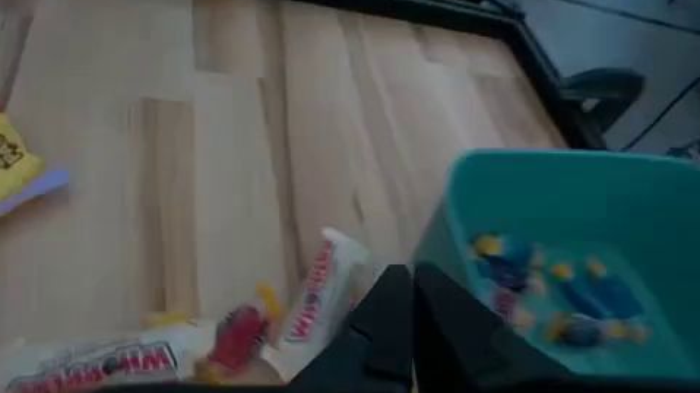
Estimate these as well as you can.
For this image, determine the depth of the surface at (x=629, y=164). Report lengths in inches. 10.3 in, roughly.
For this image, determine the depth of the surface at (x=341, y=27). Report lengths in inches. 15.3 in, roughly.
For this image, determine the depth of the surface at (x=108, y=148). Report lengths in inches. 9.8 in, roughly.
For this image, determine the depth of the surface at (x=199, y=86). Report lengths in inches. 11.7 in, roughly.
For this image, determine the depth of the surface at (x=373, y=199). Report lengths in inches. 11.3 in, roughly.
